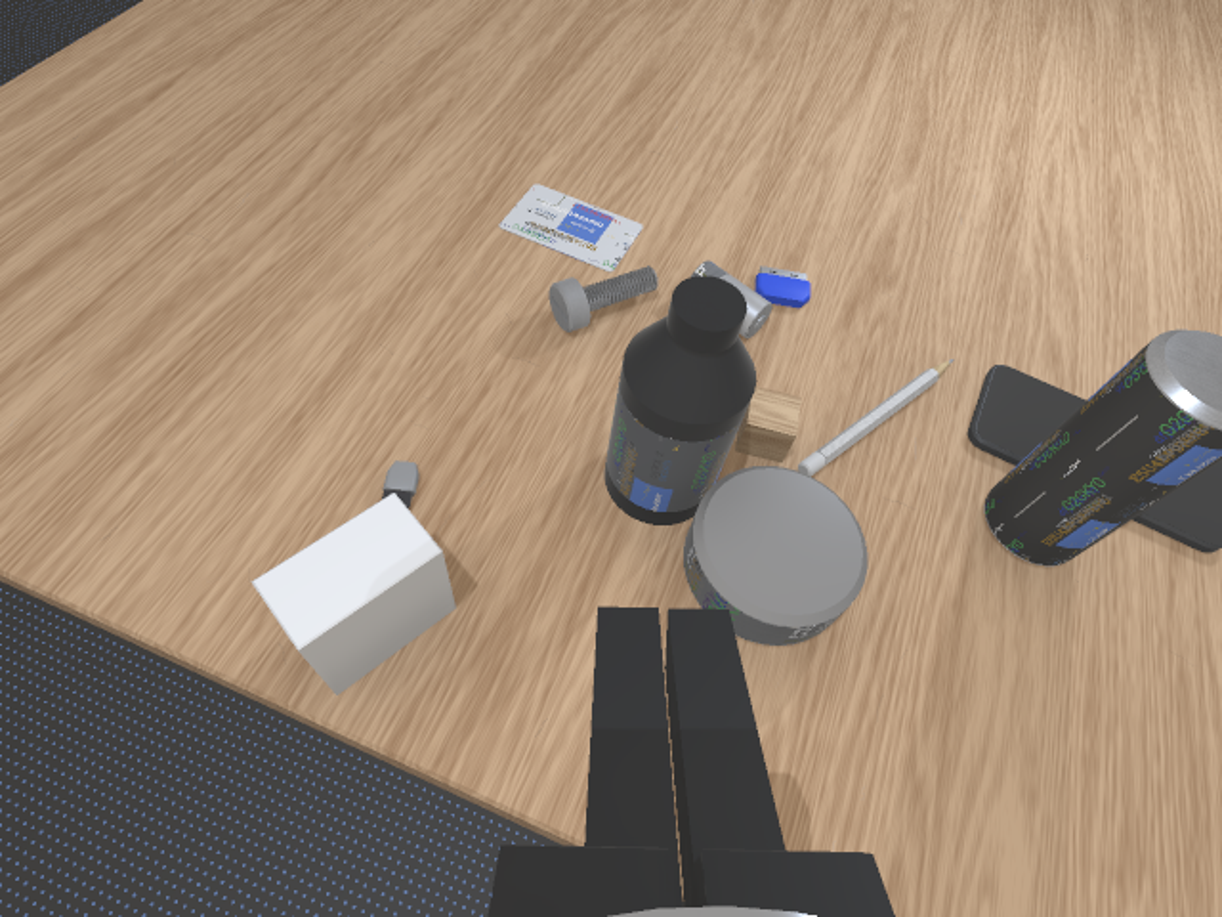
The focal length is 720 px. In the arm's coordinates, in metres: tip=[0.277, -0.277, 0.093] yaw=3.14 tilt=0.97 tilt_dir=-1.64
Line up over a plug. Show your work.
Plug: at (401, 482)
Spot straight below the gripper: (593, 780)
Offset right in the picture ≈ -0.103 m
Offset up in the picture ≈ 0.137 m
Picture right, in the arm's axes = (cos(yaw), sin(yaw)) = (cos(3.14), sin(3.14)) = (-1.000, 0.002)
Picture up, in the arm's axes = (-sin(yaw), cos(yaw)) = (-0.002, -1.000)
Move = offset right * picture right + offset up * picture up = -0.103 * (-1.000, 0.002) + 0.137 * (-0.002, -1.000) = (0.103, -0.137) m
Goal = tip + move = (0.277, -0.277) + (0.103, -0.137) = (0.380, -0.414) m
Distance to move = sqrt(0.103^2 + (-0.137)^2) = 0.171 m
Lined up before the move (within 0.02 m)? 0.171 >= 0.02, so no
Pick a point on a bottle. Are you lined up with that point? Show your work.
Bottle: at (680, 404)
Spot straight below the gripper: (593, 780)
Offset right in the picture ≈ 0.025 m
Offset up in the picture ≈ 0.130 m
Picture right, in the arm's axes = (cos(yaw), sin(yaw)) = (cos(3.14), sin(3.14)) = (-1.000, 0.002)
Picture up, in the arm's axes = (-sin(yaw), cos(yaw)) = (-0.002, -1.000)
Move = offset right * picture right + offset up * picture up = 0.025 * (-1.000, 0.002) + 0.130 * (-0.002, -1.000) = (-0.025, -0.130) m
Goal = tip + move = (0.277, -0.277) + (-0.025, -0.130) = (0.252, -0.407) m
Distance to move = sqrt((-0.025)^2 + (-0.130)^2) = 0.132 m
Lined up (within 0.02 m)? 0.132 >= 0.02, so no
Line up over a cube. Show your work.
Cube: at (768, 425)
Spot straight below the gripper: (593, 780)
Offset right in the picture ≈ 0.088 m
Offset up in the picture ≈ 0.175 m
Picture right, in the arm's axes = (cos(yaw), sin(yaw)) = (cos(3.14), sin(3.14)) = (-1.000, 0.002)
Picture up, in the arm's axes = (-sin(yaw), cos(yaw)) = (-0.002, -1.000)
Move = offset right * picture right + offset up * picture up = 0.088 * (-1.000, 0.002) + 0.175 * (-0.002, -1.000) = (-0.088, -0.175) m
Goal = tip + move = (0.277, -0.277) + (-0.088, -0.175) = (0.189, -0.452) m
Distance to move = sqrt((-0.088)^2 + (-0.175)^2) = 0.196 m
Lined up before the move (within 0.02 m)? 0.196 >= 0.02, so no
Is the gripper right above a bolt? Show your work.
Bolt: at (604, 295)
Spot straight below the gripper: (593, 780)
Offset right in the picture ≈ -0.002 m
Offset up in the picture ≈ 0.269 m
Picture right, in the arm's axes = (cos(yaw), sin(yaw)) = (cos(3.14), sin(3.14)) = (-1.000, 0.002)
Picture up, in the arm's axes = (-sin(yaw), cos(yaw)) = (-0.002, -1.000)
Move = offset right * picture right + offset up * picture up = -0.002 * (-1.000, 0.002) + 0.269 * (-0.002, -1.000) = (0.001, -0.269) m
Goal = tip + move = (0.277, -0.277) + (0.001, -0.269) = (0.278, -0.546) m
Distance to move = sqrt(0.001^2 + (-0.269)^2) = 0.269 m
Lined up (within 0.02 m)? 0.269 >= 0.02, so no
